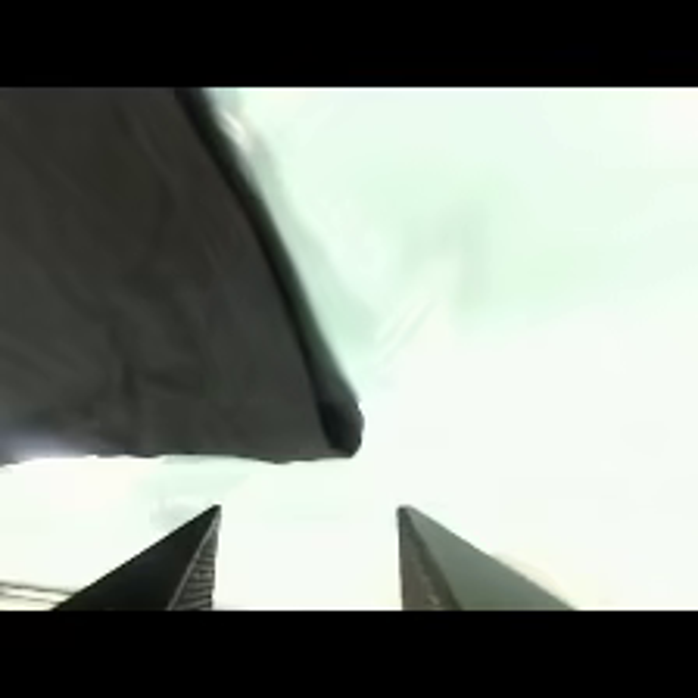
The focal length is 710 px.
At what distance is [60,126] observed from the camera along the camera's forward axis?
0.669 ft

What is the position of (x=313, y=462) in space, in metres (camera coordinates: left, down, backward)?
(-0.004, 0.027, -0.256)

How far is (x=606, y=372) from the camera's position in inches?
6.71

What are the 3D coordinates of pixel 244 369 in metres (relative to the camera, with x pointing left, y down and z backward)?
(0.019, -0.006, -0.236)

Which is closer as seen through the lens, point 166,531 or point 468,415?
point 468,415

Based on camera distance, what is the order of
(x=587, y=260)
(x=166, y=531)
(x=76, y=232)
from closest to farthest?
(x=587, y=260), (x=76, y=232), (x=166, y=531)

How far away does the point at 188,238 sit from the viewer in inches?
8.20

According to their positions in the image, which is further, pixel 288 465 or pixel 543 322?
pixel 288 465

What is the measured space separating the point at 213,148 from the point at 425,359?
0.079 metres

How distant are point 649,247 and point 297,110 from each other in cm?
8.3

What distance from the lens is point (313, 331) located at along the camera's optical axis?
0.693 feet

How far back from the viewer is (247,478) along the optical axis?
286 mm

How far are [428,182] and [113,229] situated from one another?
10.6 cm

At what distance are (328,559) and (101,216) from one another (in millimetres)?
163

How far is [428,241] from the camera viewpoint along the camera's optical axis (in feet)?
0.563

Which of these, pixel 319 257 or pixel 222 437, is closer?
pixel 319 257

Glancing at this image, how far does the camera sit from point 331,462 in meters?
0.250

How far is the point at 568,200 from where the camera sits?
0.487 ft

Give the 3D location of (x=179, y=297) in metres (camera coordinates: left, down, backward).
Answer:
(0.040, -0.029, -0.229)

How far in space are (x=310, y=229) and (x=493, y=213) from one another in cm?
4.9

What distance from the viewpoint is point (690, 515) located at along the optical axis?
0.187 meters

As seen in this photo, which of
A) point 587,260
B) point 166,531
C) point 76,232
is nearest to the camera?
point 587,260

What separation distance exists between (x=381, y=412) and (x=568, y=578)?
0.080 meters
